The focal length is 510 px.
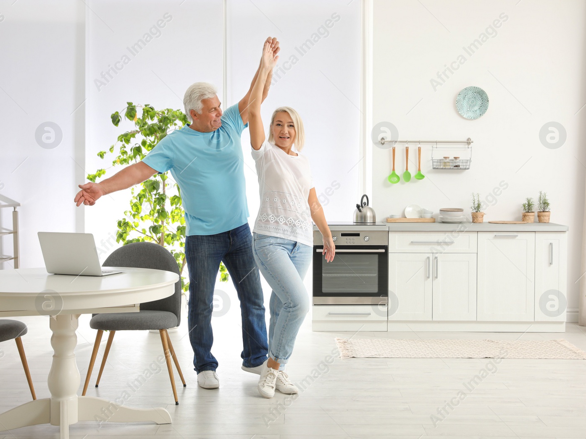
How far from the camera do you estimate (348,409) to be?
2313 mm

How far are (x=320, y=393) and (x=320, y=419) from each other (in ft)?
1.04

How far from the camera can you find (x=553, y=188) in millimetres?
4177

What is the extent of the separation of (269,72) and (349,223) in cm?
192

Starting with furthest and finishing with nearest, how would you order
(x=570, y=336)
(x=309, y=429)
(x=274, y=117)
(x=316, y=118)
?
1. (x=316, y=118)
2. (x=570, y=336)
3. (x=274, y=117)
4. (x=309, y=429)

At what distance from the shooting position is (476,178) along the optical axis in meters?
4.23

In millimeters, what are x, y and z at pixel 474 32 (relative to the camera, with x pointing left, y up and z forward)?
(-1484, 1523, 4168)

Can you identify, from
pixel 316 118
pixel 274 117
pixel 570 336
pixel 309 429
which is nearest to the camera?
pixel 309 429

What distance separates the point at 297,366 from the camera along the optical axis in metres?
3.00

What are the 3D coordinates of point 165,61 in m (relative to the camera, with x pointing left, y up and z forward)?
(1.13, 1.41, 4.57)

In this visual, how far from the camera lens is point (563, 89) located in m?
4.14

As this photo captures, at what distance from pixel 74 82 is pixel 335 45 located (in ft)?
7.74

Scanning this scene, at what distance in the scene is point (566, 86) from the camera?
414 centimetres

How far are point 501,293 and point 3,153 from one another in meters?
4.39

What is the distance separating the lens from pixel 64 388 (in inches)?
78.8

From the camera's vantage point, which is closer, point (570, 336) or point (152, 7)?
point (570, 336)

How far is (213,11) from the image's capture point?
4535 mm

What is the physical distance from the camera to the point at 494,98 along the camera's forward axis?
4189 millimetres

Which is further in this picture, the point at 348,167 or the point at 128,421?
the point at 348,167

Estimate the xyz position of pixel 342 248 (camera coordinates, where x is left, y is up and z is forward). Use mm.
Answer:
(-371, -218, 3834)

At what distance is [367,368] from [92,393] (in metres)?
1.46

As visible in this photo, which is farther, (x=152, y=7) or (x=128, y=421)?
(x=152, y=7)

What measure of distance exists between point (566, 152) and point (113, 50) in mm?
3977
